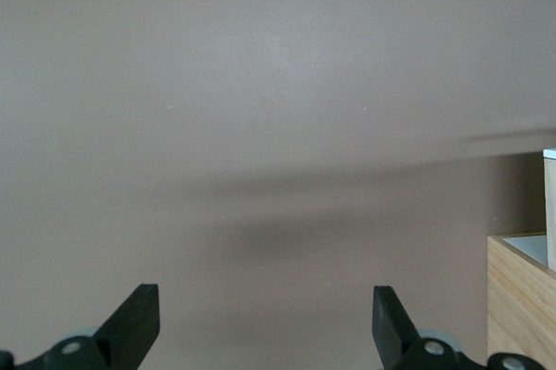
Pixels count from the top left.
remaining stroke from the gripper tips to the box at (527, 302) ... 282 mm
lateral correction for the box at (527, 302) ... right
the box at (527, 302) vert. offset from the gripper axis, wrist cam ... 149 mm down
